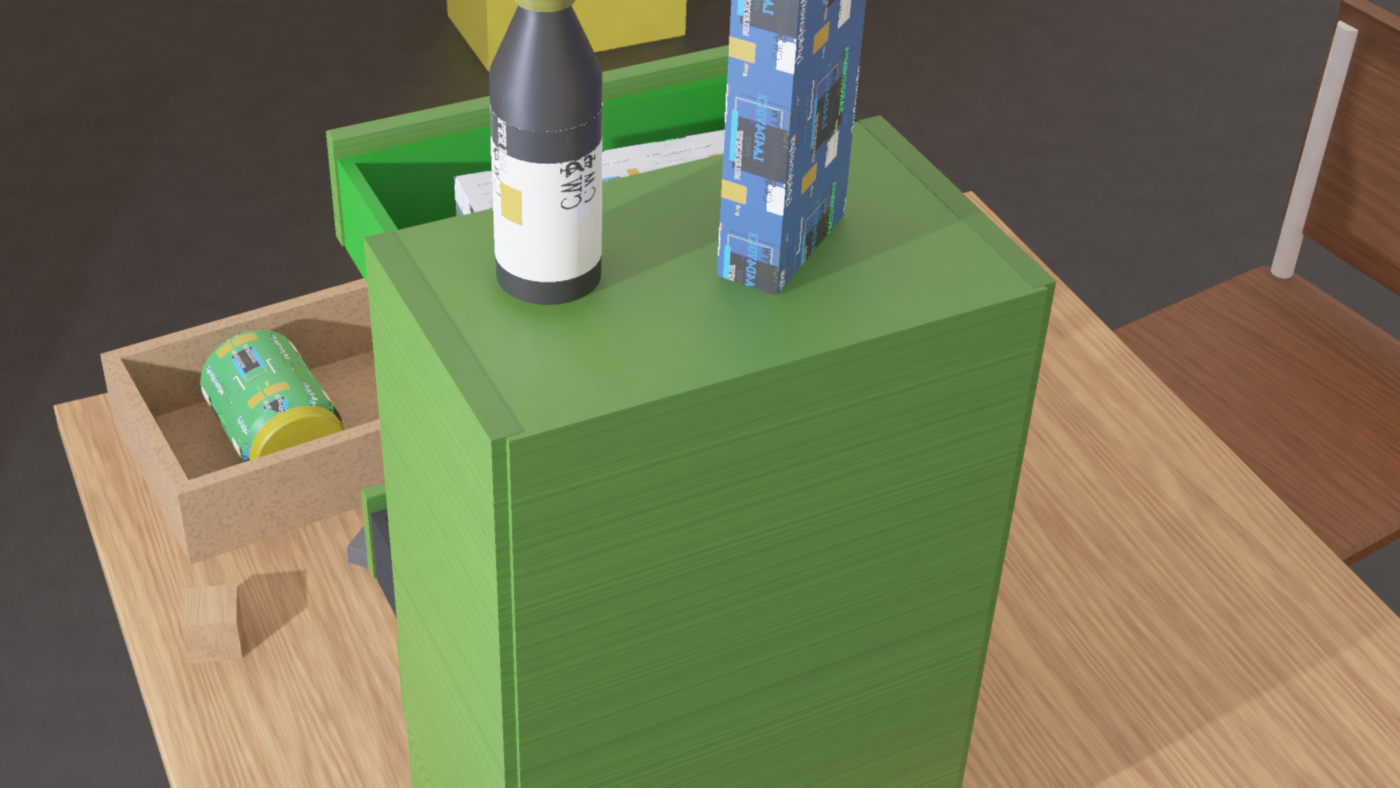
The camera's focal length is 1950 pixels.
Q: how far between the surface at column 974, row 672 and the cube at pixel column 212, row 623
Report lengths in centimeters. A rough figure will do.
A: Approximately 58 cm.
Q: Between the jar at pixel column 266, row 395 and the surface at column 974, row 672, which is nearer the lens?
A: The surface at column 974, row 672.
Q: i need the depth for the surface at column 284, row 679
Report lengths in centimeters. A rough figure will do.
A: The depth is 146 cm.
